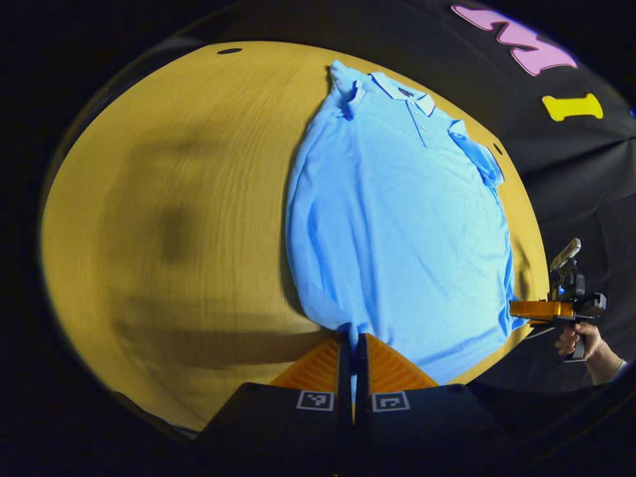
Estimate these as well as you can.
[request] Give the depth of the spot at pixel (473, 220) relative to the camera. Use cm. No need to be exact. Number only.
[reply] 25
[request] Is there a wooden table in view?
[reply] Yes.
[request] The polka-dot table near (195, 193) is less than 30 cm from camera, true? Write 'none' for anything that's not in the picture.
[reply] none
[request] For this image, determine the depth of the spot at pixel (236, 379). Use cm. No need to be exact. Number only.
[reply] 12
